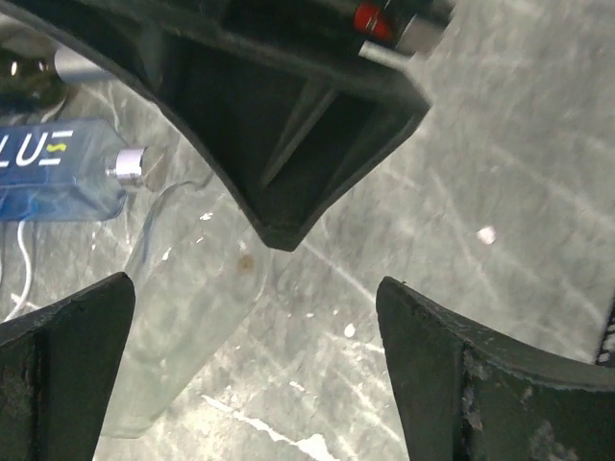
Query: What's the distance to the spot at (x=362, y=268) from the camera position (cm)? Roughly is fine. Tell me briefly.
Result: The z-distance from the camera to the spot at (x=362, y=268) is 29 centimeters.
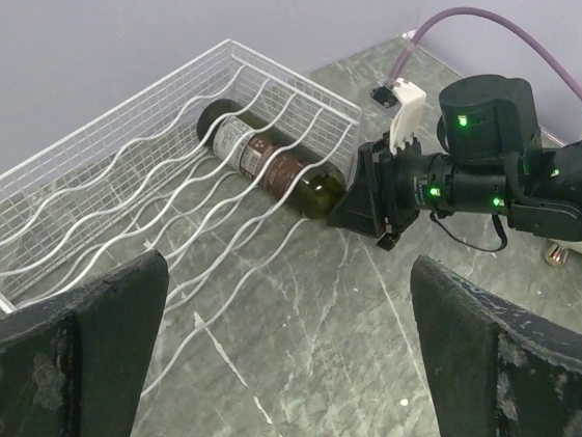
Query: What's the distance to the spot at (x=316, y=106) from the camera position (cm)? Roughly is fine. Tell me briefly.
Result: The z-distance from the camera to the spot at (x=316, y=106) is 53 centimeters.
